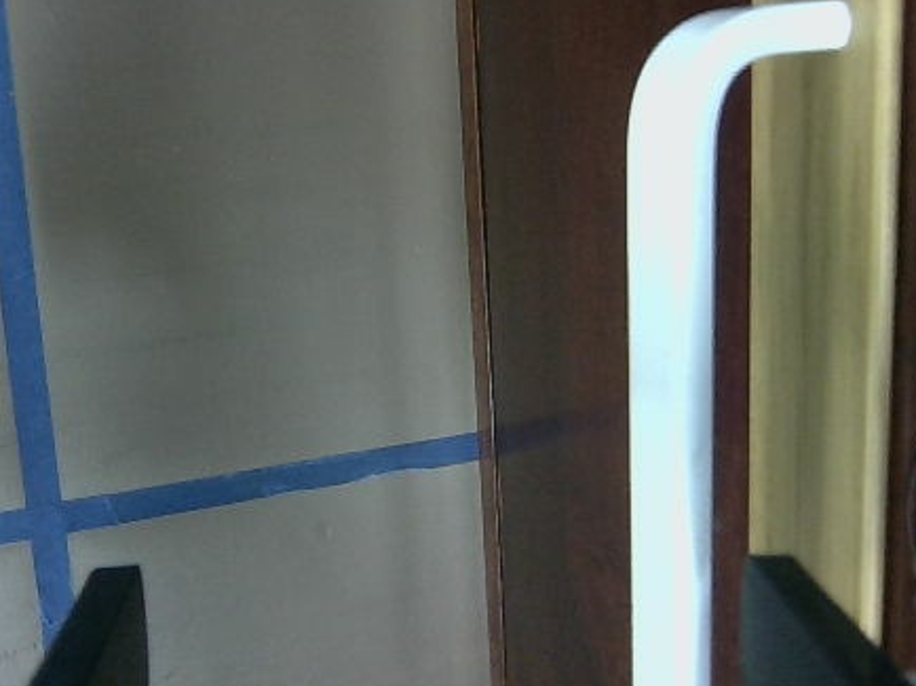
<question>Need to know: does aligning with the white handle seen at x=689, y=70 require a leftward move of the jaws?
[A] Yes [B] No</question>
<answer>B</answer>
